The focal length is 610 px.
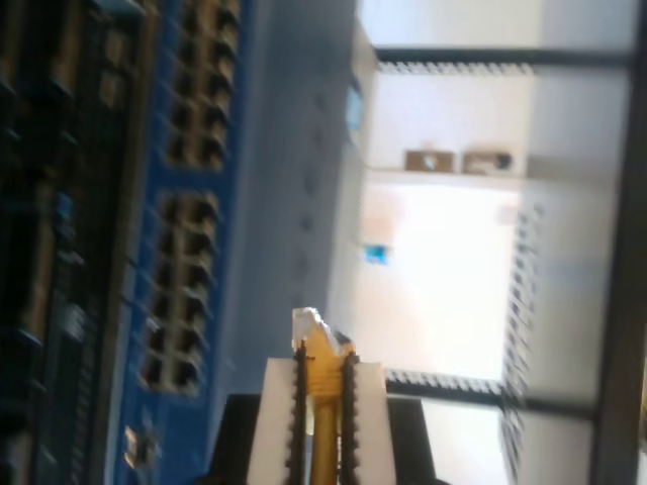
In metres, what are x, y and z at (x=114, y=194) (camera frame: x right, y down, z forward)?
(-0.089, -0.019, 0.254)

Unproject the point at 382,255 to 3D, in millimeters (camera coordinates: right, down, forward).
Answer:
(254, 72, 3025)

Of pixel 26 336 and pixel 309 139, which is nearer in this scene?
pixel 26 336

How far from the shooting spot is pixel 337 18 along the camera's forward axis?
39.5 cm

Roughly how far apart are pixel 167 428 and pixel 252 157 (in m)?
0.12

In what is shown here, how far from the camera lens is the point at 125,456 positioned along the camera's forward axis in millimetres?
259

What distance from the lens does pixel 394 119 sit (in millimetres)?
3007

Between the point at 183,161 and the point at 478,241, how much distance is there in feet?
8.93

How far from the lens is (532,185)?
21.28 inches

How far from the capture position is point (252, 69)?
259 millimetres

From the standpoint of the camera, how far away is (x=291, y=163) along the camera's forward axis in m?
0.33

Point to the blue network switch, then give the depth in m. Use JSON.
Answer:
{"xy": [253, 202], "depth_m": 0.273}

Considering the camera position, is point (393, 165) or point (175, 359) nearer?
point (175, 359)

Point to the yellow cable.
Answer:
(324,425)

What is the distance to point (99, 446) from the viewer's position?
0.25 meters

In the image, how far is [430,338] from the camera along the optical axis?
298.0cm

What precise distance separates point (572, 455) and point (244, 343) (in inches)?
6.27

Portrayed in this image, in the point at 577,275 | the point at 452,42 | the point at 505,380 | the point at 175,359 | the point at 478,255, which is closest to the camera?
the point at 175,359

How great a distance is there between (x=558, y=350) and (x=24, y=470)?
268 mm
